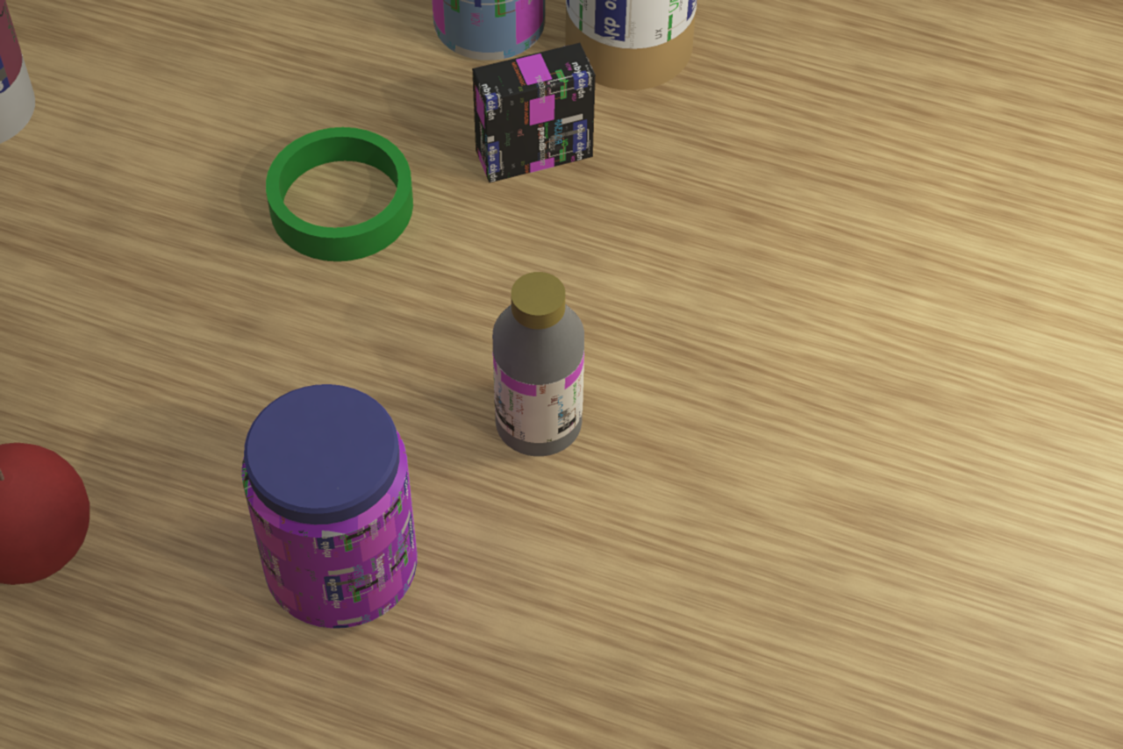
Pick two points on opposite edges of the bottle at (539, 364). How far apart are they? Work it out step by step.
True span ≈ 5.1 cm
Opposite edges: (493, 364), (583, 364)
Apparent span = 583 - 493 = 90 px
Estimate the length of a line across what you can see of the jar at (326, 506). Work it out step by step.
True span ≈ 8.4 cm
Opposite edges: (252, 521), (410, 490)
Apparent span = √((410 - 252)² + (521 - 490)²) = 161 px
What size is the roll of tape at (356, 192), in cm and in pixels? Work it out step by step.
True span ≈ 9.1 cm
Opposite edges: (267, 200), (411, 188)
Apparent span = √((411 - 267)² + (200 - 188)²) = 144 px
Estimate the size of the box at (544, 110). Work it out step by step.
True span ≈ 7.9 cm
Opposite edges: (474, 127), (594, 98)
Apparent span = √((594 - 474)² + (127 - 98)²) = 123 px
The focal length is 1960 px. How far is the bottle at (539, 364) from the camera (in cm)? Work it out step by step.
Distance from the camera = focal length × true span / apparent span = 1960 × 5.1 / 90 = 111.1 cm
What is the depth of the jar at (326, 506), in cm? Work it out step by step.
Distance from the camera = focal length × true span / apparent span = 1960 × 8.4 / 161 = 102.3 cm
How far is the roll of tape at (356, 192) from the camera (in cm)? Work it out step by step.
Distance from the camera = focal length × true span / apparent span = 1960 × 9.1 / 144 = 123.9 cm
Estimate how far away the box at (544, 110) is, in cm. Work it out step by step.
Distance from the camera = focal length × true span / apparent span = 1960 × 7.9 / 123 = 125.9 cm
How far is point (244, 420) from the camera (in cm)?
117.1
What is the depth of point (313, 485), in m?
1.00
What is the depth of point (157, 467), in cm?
115.2
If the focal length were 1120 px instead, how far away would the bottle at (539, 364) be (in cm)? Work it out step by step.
Distance from the camera = focal length × true span / apparent span = 1120 × 5.1 / 90 = 63.5 cm
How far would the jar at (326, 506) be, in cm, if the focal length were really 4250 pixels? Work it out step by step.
Distance from the camera = focal length × true span / apparent span = 4250 × 8.4 / 161 = 221.7 cm
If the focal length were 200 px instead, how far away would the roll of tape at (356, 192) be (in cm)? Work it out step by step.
Distance from the camera = focal length × true span / apparent span = 200 × 9.1 / 144 = 12.6 cm
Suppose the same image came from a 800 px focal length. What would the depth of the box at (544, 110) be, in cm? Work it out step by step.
Distance from the camera = focal length × true span / apparent span = 800 × 7.9 / 123 = 51.4 cm
